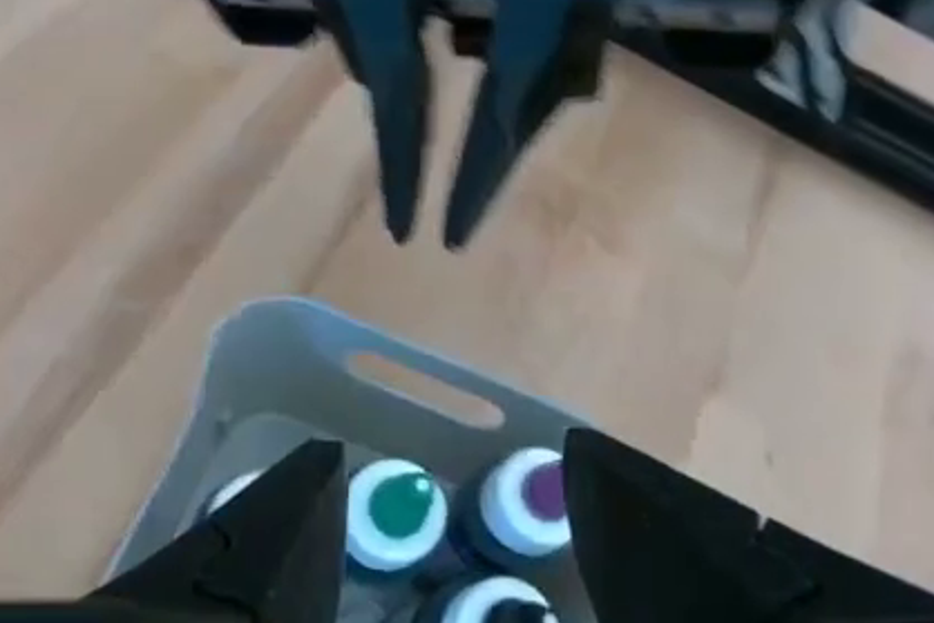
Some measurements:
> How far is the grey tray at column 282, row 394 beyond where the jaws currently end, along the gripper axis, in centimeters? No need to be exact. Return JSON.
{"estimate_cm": 15}
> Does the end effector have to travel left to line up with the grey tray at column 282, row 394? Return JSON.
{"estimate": true}
